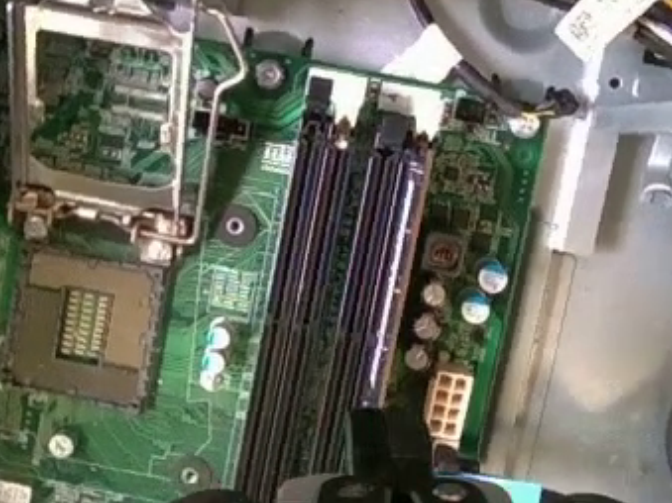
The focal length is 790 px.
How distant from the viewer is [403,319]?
217 mm

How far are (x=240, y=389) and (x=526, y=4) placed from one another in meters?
0.139

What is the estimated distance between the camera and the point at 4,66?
216 millimetres

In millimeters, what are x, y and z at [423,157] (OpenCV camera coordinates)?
(22, -24, 196)

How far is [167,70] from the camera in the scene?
21.5cm

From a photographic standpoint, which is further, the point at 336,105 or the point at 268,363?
the point at 268,363

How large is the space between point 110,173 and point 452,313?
0.105m

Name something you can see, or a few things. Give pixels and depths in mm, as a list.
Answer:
- processor socket (84, 329): 226 mm
- ram (383, 270): 218 mm
- white connector (450, 408): 222 mm
- green motherboard (185, 369): 229 mm

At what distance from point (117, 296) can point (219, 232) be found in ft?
0.111

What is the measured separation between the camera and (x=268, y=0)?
0.727ft

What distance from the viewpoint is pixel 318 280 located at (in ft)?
0.719

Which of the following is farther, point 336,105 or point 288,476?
point 288,476

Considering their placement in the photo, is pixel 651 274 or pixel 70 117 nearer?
pixel 70 117

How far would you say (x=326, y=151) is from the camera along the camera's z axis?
212 mm

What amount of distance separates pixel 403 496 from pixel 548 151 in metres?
0.134

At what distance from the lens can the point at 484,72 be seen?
0.224 meters

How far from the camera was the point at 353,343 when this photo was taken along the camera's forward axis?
0.221 metres

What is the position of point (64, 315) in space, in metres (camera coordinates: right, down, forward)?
(-0.078, 0.018, 0.225)
